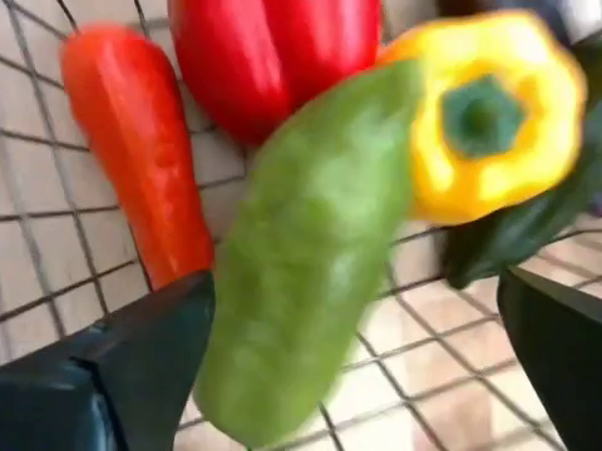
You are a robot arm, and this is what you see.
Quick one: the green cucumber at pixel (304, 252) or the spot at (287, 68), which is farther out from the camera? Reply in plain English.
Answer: The spot at (287, 68) is the farther one.
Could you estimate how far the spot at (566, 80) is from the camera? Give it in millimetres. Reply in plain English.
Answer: Depth: 134 mm.
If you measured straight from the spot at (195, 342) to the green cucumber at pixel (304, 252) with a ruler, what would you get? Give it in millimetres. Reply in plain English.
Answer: I get 34 mm.
